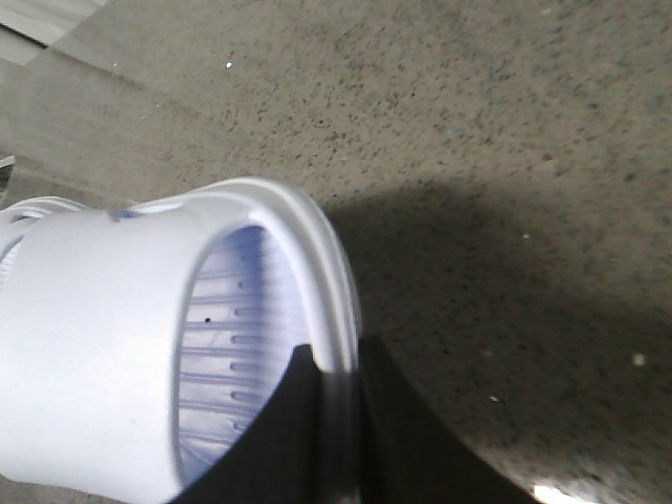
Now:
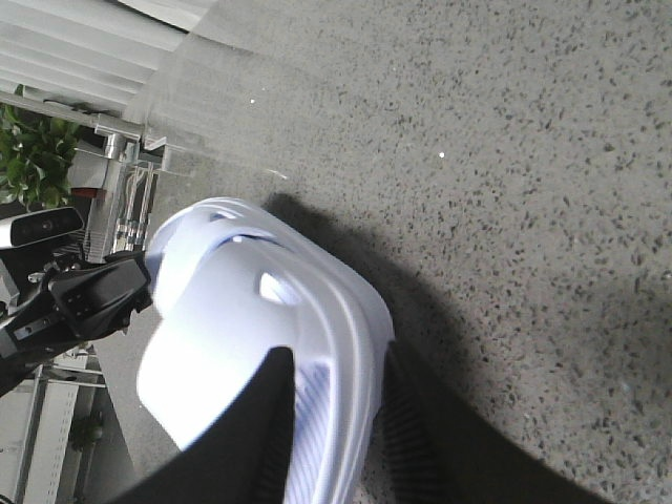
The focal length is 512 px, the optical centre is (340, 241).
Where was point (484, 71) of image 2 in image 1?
[419, 94]
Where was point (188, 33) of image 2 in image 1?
[46, 47]
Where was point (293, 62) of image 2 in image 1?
[195, 81]
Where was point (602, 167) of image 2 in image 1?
[540, 172]
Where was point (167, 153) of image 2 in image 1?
[14, 177]
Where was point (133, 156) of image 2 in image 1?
out of view
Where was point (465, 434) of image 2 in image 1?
on the gripper
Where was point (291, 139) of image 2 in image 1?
[196, 156]
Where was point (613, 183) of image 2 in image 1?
[551, 185]
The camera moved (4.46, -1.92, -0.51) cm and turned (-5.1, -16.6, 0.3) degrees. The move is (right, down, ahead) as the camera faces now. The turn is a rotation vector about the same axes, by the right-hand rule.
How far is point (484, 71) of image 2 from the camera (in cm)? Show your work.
Match in image 1: (419, 94)
Lens distortion: small
Corrected for the turn = (419, 94) rotated by (5.1, 16.6, -0.3) degrees = (587, 25)
Disparity in x = 587 − 484 = 103 px
Pixels from centre = 587 − 340 = 247 px
Depth = (focal length × move right − pixels from centre × move ahead) / disparity = (512 × 4.46 − 247 × (-0.51)) / 103 = (2283.52 − (-125.97)) / 103 = 2409.49 / 103 = 23.4 cm
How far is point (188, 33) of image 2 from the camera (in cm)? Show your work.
Match in image 1: (46, 47)
Lens distortion: small
Corrected for the turn = (46, 47) rotated by (5.1, 16.6, -0.3) degrees = (212, 19)
Disparity in x = 212 − 188 = 24 px
Pixels from centre = 212 − 340 = -128 px
Depth = (focal length × move right − pixels from centre × move ahead) / disparity = (512 × 4.46 − (-128) × (-0.51)) / 24 = (2283.52 − 65.28) / 24 = 2218.24 / 24 = 92.4 cm
